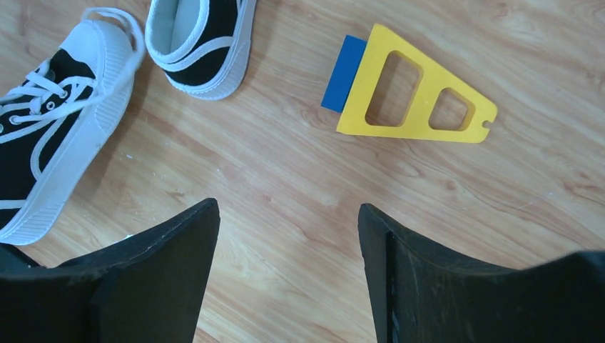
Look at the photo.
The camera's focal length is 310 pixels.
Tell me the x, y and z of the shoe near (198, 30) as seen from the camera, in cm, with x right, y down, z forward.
(-7.9, -11.0, 24.0)
